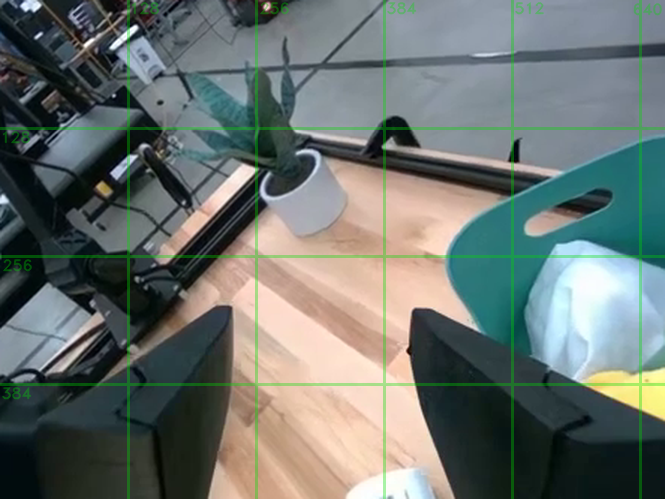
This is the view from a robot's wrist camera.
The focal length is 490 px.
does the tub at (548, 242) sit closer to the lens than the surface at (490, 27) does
Yes
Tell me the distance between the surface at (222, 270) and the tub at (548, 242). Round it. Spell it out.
Forty-seven centimetres
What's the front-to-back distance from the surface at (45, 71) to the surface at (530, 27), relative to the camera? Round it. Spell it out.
One hundred eight centimetres
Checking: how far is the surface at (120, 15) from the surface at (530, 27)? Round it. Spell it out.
Four hundred sixty-one centimetres
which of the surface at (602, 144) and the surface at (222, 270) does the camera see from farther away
The surface at (602, 144)
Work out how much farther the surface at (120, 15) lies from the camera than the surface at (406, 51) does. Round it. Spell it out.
Two hundred twenty-four centimetres
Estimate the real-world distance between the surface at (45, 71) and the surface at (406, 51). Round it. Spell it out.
Two hundred sixteen centimetres
